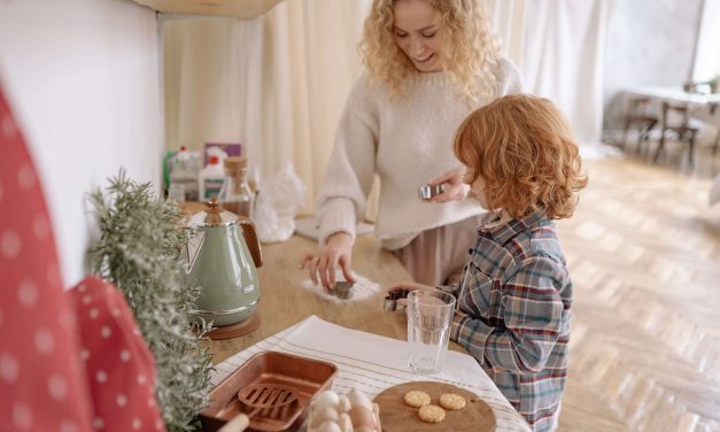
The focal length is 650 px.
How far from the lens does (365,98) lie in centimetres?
157

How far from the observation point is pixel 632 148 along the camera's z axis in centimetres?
762

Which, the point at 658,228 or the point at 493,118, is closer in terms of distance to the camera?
the point at 493,118

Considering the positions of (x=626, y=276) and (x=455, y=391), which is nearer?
(x=455, y=391)

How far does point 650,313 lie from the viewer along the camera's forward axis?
3.08 meters

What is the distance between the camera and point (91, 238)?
0.68 metres

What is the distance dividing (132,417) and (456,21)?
1145mm

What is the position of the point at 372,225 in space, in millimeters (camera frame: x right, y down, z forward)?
(36, 28, 1841)

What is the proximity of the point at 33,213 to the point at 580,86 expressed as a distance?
7745mm

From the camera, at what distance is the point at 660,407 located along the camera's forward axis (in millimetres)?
2299

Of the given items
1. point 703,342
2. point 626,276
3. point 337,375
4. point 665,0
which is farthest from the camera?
point 665,0

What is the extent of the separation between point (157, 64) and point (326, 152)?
23.8 inches

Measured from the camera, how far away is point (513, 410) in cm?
87

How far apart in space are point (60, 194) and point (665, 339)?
9.18 ft

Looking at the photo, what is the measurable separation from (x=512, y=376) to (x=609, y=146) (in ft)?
23.3

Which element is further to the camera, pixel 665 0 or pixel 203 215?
pixel 665 0

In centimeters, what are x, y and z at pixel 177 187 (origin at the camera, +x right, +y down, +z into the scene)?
(-50, -8, 178)

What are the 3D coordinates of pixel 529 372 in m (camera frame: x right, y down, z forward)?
(0.28, 0.26, 1.06)

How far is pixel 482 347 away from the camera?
1.05 metres

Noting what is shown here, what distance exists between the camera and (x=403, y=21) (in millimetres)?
1412

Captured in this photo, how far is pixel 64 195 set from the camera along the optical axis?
1.97 ft

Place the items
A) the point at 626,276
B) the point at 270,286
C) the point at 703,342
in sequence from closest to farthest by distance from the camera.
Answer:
the point at 270,286, the point at 703,342, the point at 626,276

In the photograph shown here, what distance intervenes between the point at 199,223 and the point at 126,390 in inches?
21.3
